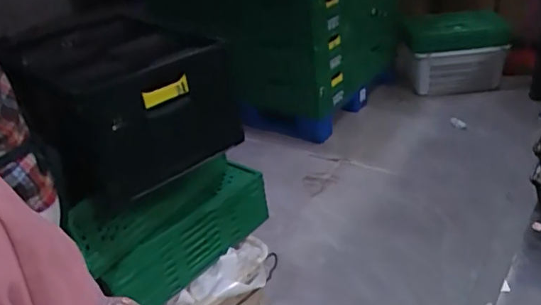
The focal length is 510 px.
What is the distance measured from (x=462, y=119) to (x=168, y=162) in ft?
6.787

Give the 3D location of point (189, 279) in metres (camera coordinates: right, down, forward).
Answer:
(-0.251, 0.395, 1.603)

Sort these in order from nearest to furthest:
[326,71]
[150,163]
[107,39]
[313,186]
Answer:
1. [150,163]
2. [107,39]
3. [313,186]
4. [326,71]

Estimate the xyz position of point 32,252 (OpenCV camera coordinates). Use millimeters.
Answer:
(-112, 47, 249)

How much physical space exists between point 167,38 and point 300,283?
1029 millimetres

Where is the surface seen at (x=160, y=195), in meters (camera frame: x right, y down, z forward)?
(-0.349, 0.136, 1.652)

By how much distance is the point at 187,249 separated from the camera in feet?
5.078

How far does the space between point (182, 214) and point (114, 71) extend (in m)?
0.511

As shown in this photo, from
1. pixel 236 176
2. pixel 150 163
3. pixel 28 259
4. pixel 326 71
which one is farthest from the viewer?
pixel 326 71

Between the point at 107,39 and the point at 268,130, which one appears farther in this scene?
the point at 268,130

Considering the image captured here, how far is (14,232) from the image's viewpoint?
246mm

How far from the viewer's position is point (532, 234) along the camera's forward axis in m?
0.853

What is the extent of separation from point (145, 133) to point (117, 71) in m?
0.235

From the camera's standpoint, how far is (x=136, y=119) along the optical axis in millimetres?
1155

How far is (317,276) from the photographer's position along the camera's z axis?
1891mm

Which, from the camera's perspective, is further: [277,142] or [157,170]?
[277,142]

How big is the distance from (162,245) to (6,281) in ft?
4.271

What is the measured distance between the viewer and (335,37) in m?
2.489

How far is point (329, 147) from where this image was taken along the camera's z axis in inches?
113.76

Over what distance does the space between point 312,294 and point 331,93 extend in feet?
4.055

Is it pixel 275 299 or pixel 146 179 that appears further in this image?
pixel 275 299

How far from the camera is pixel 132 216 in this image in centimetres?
155.6

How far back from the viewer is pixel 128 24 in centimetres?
143.4
